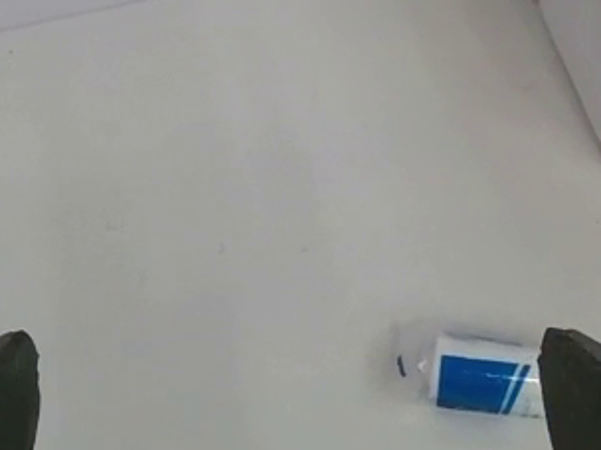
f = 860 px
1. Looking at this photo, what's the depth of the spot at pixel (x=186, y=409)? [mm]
Approximately 419 mm
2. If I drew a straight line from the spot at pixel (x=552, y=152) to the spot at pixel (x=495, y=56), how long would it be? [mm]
Approximately 94 mm
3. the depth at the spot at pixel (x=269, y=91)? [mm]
Approximately 565 mm
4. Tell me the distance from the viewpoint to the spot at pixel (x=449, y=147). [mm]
Approximately 516 mm
